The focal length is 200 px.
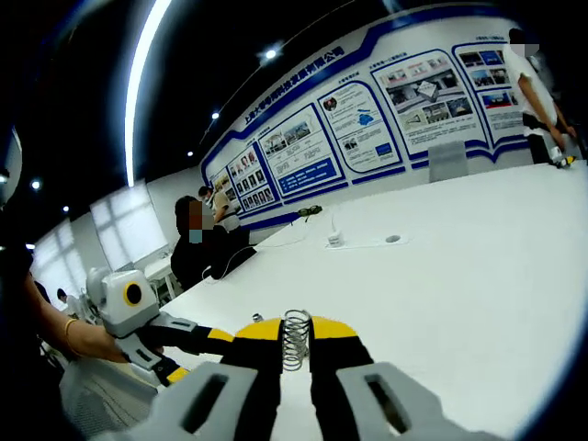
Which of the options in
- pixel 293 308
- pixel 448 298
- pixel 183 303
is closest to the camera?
pixel 448 298

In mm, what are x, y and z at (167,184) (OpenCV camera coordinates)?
(-3264, -1079, 3983)

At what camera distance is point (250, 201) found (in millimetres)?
3728

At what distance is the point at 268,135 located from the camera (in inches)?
107.84

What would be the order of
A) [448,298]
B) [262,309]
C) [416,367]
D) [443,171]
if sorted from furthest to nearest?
[443,171]
[262,309]
[448,298]
[416,367]

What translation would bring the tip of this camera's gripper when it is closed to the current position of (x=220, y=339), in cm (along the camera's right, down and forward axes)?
(-8.5, 5.7, 4.2)

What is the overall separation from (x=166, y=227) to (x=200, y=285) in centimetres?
417.2

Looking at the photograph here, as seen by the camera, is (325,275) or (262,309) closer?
(262,309)

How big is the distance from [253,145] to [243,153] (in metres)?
0.337

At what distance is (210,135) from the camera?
141.95 inches

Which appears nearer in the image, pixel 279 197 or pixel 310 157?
pixel 310 157

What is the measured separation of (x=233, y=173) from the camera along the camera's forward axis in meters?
3.648

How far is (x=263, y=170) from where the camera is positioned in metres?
3.140

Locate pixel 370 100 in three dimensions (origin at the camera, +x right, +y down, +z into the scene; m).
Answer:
(0.800, -1.383, 1.671)

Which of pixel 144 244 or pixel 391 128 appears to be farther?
pixel 144 244

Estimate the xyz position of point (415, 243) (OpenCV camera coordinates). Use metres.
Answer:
(0.273, 0.039, 0.385)

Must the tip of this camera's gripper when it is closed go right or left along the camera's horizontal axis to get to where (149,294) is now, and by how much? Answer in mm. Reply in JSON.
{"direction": "left", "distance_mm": 177}

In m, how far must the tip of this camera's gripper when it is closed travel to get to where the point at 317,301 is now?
0.240

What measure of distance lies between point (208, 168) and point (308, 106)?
3.140 metres

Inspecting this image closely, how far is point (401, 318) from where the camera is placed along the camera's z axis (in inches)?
8.71

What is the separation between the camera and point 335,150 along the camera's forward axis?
2.232 meters

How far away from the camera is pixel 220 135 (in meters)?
3.434

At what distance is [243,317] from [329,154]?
2288 millimetres

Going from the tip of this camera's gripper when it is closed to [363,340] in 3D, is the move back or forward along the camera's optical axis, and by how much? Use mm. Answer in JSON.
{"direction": "forward", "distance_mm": 92}

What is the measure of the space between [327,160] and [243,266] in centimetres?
201.6

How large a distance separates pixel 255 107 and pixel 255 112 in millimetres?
96

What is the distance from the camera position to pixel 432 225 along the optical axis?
1.387 feet
